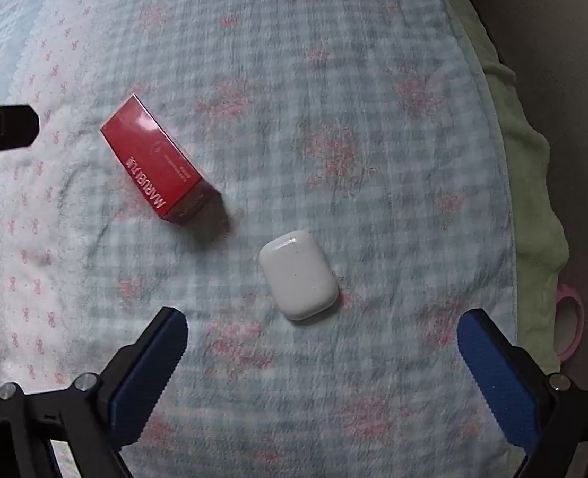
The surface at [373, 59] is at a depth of 25 centimetres.
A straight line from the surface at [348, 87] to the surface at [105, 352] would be 31 centimetres long.
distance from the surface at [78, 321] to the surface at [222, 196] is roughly 18 centimetres
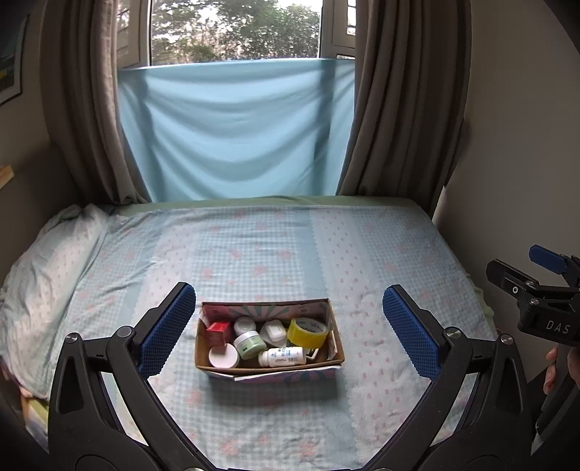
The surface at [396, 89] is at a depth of 73 centimetres.
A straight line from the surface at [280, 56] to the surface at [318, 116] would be 36 centimetres long.
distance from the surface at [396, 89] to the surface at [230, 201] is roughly 88 centimetres
